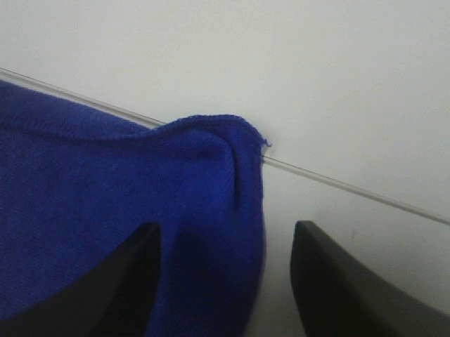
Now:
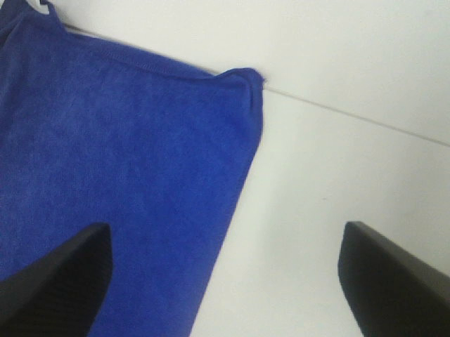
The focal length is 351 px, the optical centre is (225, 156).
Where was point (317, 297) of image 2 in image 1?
out of view
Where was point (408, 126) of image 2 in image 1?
out of view
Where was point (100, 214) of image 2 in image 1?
out of view
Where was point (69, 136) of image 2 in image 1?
out of view
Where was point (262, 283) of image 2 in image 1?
out of view
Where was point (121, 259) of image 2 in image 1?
out of view
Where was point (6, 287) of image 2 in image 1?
on the gripper
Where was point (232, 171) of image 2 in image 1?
out of view
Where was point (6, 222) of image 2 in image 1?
out of view
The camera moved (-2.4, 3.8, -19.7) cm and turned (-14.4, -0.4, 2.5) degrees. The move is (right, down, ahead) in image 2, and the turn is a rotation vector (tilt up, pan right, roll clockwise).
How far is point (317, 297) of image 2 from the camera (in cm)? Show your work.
In image 1: out of view, so can't triangulate
Estimated depth ~ 32.7 cm
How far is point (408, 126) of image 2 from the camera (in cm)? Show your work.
In image 1: out of view, so can't triangulate
Estimated depth ~ 34.6 cm
